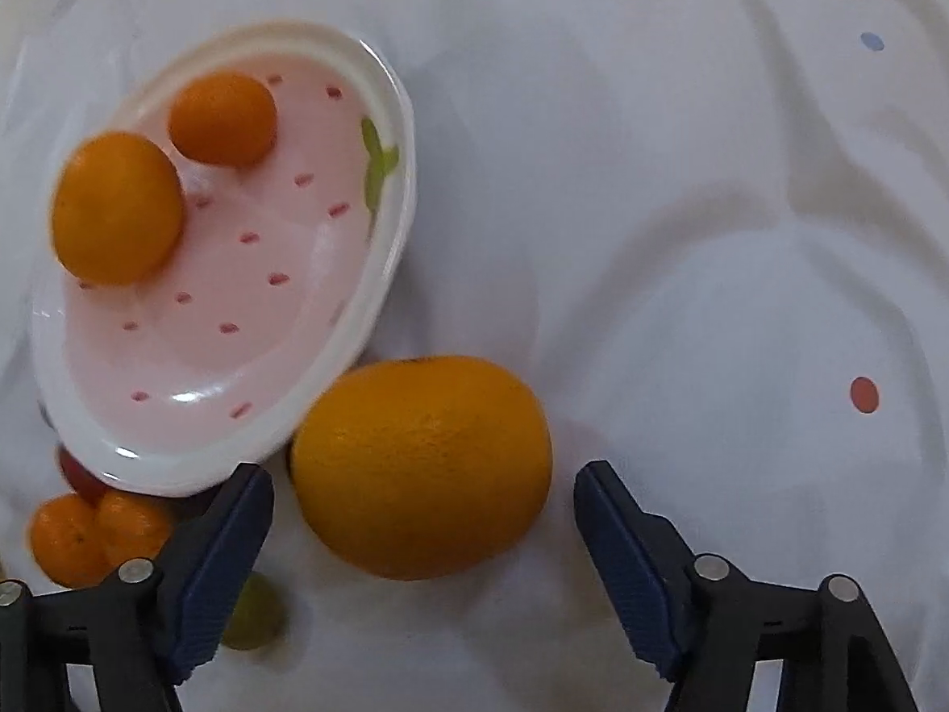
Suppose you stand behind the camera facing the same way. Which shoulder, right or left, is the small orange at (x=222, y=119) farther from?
right
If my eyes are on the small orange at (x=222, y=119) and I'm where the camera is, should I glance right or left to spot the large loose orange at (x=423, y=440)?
right
